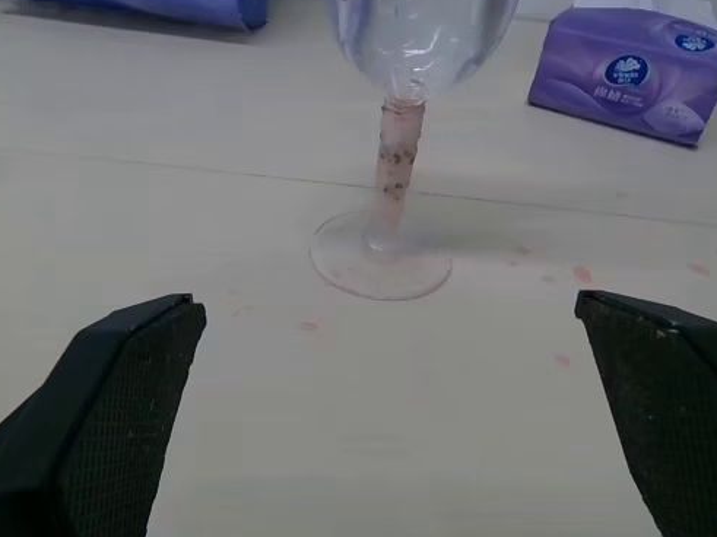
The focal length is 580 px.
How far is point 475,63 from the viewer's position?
20.5 cm

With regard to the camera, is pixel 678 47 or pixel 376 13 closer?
pixel 376 13

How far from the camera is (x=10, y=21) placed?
486 millimetres

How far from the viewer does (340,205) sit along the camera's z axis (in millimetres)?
310

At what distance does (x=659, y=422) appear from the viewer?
8.1cm

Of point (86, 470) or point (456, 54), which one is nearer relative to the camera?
point (86, 470)

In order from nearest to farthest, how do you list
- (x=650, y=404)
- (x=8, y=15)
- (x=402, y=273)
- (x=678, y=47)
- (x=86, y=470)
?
(x=86, y=470) < (x=650, y=404) < (x=402, y=273) < (x=678, y=47) < (x=8, y=15)

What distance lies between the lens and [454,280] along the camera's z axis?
271 millimetres

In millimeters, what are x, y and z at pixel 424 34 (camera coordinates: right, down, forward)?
(23, -81, 198)

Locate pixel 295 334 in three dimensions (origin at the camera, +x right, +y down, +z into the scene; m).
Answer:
(-0.025, 0.027, 0.232)

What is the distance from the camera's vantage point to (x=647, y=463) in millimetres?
84

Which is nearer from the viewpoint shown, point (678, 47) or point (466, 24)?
point (466, 24)

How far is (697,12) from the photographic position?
1.526 feet

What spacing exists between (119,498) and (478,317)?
0.202 meters

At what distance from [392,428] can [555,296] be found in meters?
0.113

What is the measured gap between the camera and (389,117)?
236 millimetres

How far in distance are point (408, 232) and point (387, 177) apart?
0.166 ft

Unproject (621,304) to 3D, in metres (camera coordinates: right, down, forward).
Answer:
(0.042, 0.006, 0.094)

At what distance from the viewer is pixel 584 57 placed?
1.360 ft

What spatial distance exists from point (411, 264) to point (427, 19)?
11.5 cm

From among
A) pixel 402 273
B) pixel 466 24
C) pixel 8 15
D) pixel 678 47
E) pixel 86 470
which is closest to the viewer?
pixel 86 470

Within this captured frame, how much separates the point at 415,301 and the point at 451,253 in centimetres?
4.3

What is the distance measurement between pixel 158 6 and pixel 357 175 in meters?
0.274
